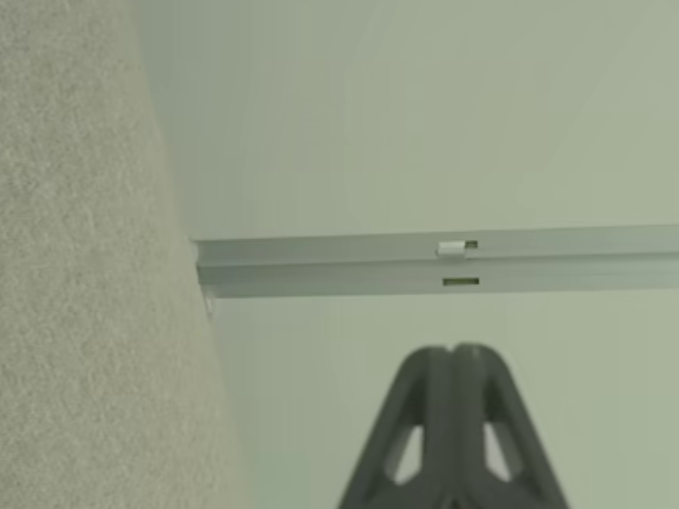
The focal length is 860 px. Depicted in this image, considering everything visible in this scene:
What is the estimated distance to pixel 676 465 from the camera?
83.6 cm

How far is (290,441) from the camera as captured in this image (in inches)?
35.89

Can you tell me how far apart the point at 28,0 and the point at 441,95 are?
1.457 ft

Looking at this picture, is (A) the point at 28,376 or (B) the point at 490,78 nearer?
(A) the point at 28,376

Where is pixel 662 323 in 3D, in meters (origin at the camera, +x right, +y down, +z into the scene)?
(0.299, 0.063, 0.757)

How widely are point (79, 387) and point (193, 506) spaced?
0.115 metres

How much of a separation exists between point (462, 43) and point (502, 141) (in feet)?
0.281

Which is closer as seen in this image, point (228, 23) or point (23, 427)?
point (23, 427)

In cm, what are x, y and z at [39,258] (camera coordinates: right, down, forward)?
(-8.9, 0.2, 26.7)

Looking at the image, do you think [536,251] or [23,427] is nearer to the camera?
[23,427]

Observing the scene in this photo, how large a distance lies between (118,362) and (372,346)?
1.735 ft

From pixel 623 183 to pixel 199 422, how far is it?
441 millimetres

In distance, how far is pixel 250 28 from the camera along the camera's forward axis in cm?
68.4

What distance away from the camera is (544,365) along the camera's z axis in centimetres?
80.5

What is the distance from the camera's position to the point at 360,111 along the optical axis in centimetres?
70.2

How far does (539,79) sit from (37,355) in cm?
49.8

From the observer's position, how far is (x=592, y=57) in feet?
2.122

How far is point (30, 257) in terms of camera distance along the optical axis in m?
0.263

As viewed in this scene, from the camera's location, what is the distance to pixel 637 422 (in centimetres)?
81.8

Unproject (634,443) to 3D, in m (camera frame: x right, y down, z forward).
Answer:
(0.302, 0.192, 0.833)

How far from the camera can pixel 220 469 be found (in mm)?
422
